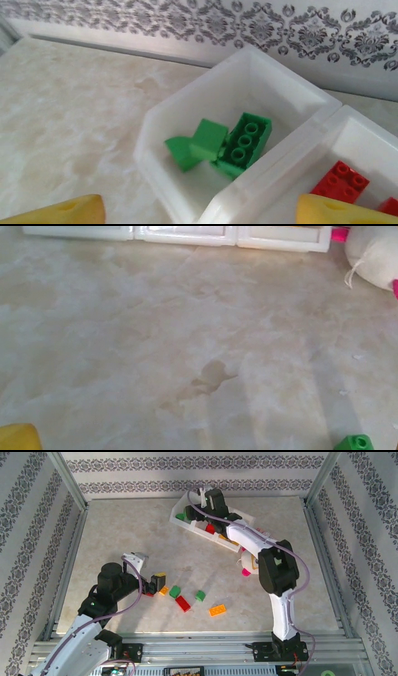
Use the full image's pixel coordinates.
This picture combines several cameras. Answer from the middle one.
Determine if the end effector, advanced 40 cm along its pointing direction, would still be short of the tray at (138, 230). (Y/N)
N
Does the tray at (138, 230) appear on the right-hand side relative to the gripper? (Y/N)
N
